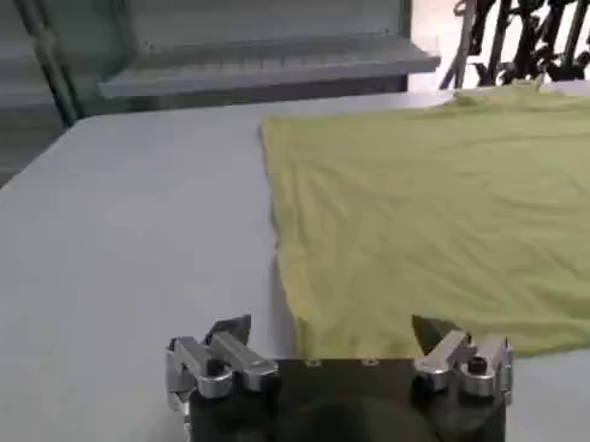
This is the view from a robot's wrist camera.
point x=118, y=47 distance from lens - 121.5 cm
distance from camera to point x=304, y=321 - 24.3 cm
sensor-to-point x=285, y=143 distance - 48.1 cm
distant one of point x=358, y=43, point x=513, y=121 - point x=358, y=43
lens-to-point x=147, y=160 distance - 47.0 cm
